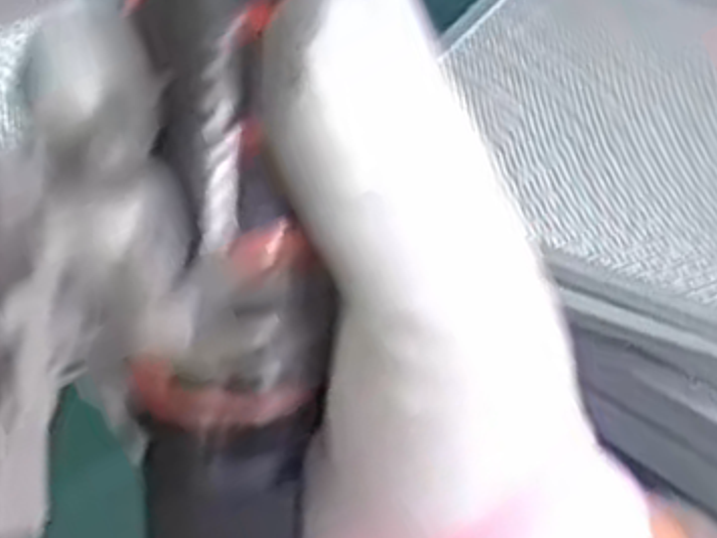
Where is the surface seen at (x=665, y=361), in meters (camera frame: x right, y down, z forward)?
(0.142, 0.043, 0.668)

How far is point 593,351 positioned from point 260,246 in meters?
0.473

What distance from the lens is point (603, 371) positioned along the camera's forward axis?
0.693m

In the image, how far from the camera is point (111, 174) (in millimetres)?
218

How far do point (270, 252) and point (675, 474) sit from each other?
505 mm

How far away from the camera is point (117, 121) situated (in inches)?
8.64

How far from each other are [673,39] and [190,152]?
25.33 inches

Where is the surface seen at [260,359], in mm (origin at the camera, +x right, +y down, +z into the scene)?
(-16, 15, 242)

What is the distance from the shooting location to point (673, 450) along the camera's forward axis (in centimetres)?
69.0

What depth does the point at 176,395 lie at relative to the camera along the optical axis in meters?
0.239

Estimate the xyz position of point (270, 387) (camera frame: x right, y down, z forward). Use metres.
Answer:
(-0.014, 0.020, 0.244)

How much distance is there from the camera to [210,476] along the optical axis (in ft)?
0.822

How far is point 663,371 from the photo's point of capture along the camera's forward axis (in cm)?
66.9

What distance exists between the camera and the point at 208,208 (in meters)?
0.230

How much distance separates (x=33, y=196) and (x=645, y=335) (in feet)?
1.605

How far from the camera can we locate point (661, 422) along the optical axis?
682 millimetres

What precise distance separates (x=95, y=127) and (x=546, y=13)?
65.4cm
